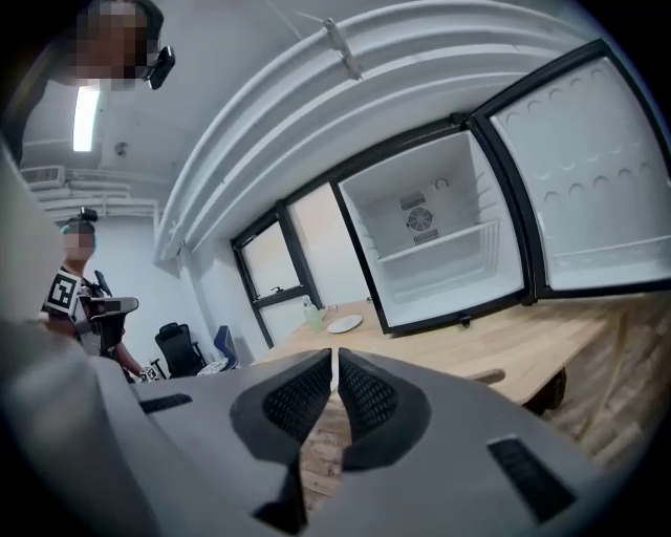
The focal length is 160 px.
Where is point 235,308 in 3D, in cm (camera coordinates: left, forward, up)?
(112.6, 160.7, -41.7)

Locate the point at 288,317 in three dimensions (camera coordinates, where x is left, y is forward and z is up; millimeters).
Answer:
(492, 1632, -484)

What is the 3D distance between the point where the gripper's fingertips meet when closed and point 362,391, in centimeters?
4.0

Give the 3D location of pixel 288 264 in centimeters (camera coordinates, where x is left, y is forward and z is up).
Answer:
(45.6, 153.9, 7.2)

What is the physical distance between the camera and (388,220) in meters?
0.549

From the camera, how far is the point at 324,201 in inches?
50.99

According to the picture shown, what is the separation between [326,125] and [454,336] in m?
1.334

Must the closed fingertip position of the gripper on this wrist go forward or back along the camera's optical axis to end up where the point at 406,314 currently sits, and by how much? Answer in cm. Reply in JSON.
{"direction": "forward", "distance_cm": 31.5}

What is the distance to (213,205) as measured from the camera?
127.0 cm

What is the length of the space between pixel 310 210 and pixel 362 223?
1048 millimetres

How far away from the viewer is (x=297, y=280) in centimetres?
153.9

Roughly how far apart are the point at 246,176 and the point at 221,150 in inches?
13.62

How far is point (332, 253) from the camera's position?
133.5 centimetres

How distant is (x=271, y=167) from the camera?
3.597 feet

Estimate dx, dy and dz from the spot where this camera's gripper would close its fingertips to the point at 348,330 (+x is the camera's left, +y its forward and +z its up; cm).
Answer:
(-6.0, 48.3, -17.4)

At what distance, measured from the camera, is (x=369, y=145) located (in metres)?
1.004

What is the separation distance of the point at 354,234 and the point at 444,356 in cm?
35.1

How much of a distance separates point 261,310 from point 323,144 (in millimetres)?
1813

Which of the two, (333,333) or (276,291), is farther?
(276,291)

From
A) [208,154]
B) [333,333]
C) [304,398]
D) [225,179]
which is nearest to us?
[304,398]

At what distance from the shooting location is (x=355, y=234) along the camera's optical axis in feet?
1.315

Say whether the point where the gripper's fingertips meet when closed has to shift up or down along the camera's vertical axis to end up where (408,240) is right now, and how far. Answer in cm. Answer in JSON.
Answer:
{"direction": "up", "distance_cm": 16.6}

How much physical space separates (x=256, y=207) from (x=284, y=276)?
74.1cm

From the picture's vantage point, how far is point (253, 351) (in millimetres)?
1613

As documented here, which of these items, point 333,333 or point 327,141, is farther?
point 327,141

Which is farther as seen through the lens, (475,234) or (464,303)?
(475,234)

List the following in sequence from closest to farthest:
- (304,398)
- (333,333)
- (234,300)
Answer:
(304,398), (333,333), (234,300)
